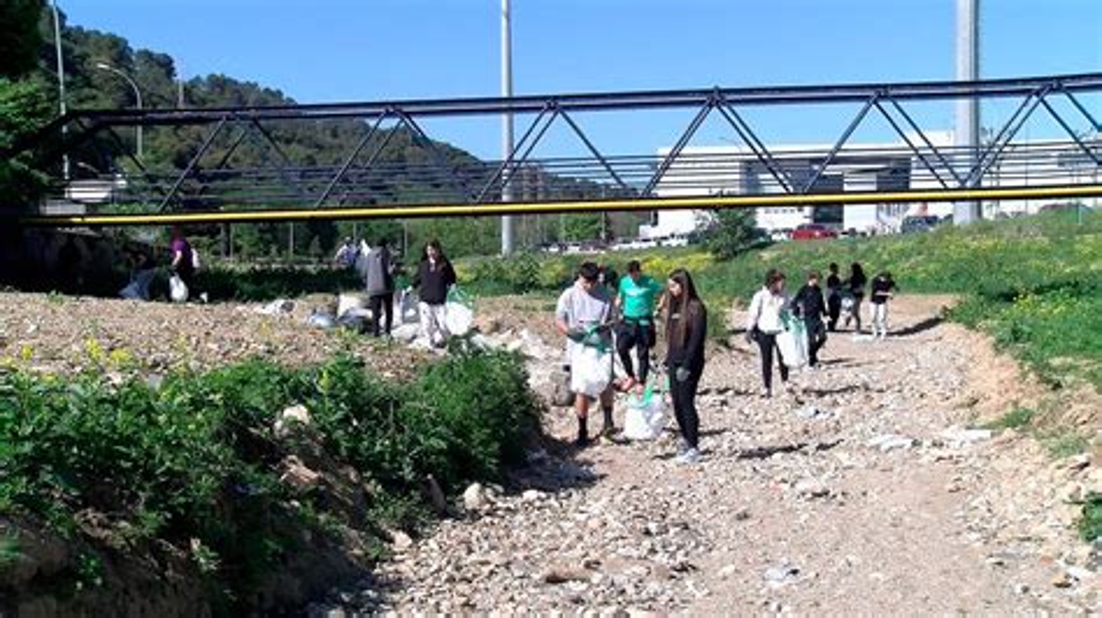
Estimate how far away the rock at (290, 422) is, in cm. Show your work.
Edge pixels: (272, 429), (311, 415)
Real size: about 27.6 cm
Size in the image = sqrt((311 - 272)^2 + (429 - 415)^2) = 41 px
Focal length: about 1480 px
Distance = focal length * real size / size in the image = 1480 * 27.6 / 41 = 996.3 cm
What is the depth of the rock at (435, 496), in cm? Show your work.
Edge pixels: (429, 474), (443, 513)
Real size: about 29.9 cm
Size in the image = sqrt((443 - 429)^2 + (513 - 474)^2) = 41 px
Distance = focal length * real size / size in the image = 1480 * 29.9 / 41 = 1079.3 cm
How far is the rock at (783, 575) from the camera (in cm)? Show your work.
Edge pixels: (763, 579), (799, 570)
Real size: about 22.7 cm
Size in the image = sqrt((799 - 763)^2 + (579 - 570)^2) = 37 px
Distance = focal length * real size / size in the image = 1480 * 22.7 / 37 = 908.0 cm
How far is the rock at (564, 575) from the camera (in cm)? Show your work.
Edge pixels: (540, 576), (589, 574)
Real size: about 29.5 cm
Size in the image = sqrt((589 - 540)^2 + (576 - 574)^2) = 49 px
Distance = focal length * real size / size in the image = 1480 * 29.5 / 49 = 891.0 cm
